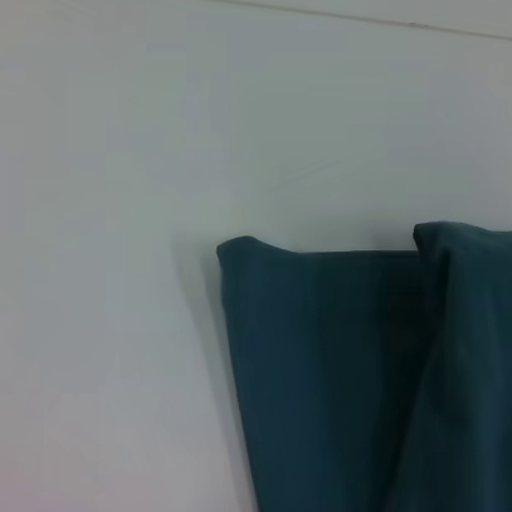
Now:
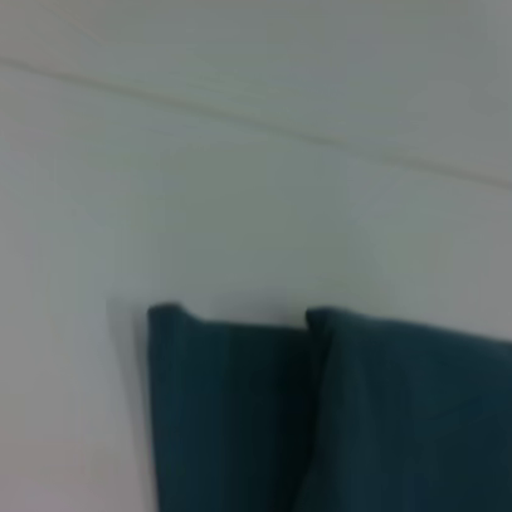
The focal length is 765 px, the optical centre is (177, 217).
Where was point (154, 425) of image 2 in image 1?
[236, 380]
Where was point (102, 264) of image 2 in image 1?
[160, 198]
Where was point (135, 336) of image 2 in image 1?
[205, 278]
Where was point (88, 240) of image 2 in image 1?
[141, 172]
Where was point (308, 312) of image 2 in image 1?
[416, 231]
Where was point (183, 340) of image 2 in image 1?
[261, 277]
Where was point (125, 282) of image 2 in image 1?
[188, 216]
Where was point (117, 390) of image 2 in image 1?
[189, 342]
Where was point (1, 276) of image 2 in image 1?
[43, 223]
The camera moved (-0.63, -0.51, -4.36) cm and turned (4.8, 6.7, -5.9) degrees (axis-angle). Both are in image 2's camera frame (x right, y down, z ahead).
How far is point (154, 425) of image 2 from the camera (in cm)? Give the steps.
Match in image 1: (236, 380)
Lens distortion: small
Without the rotation = (236, 380) rotated by (-4.8, -6.7, 5.9) degrees = (126, 449)
Shift in x = 126 - 154 = -28 px
Pixels from centre = 126 - 177 = -51 px
Depth = (focal length × move right - pixels from centre × move ahead) / shift = (765 × (-0.63) - (-51) × (-4.36)) / (-28) = (-481.95 - 222.36) / (-28) = -704.31 / (-28) = 25.2 cm
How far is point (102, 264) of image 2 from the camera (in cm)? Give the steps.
Match in image 1: (160, 198)
Lens distortion: small
Without the rotation = (160, 198) rotated by (-4.8, -6.7, 5.9) degrees = (69, 256)
Shift in x = 69 - 102 = -33 px
Pixels from centre = 69 - 177 = -108 px
Depth = (focal length × move right - pixels from centre × move ahead) / shift = (765 × (-0.63) - (-108) × (-4.36)) / (-33) = (-481.95 - 470.88) / (-33) = -952.83 / (-33) = 28.9 cm
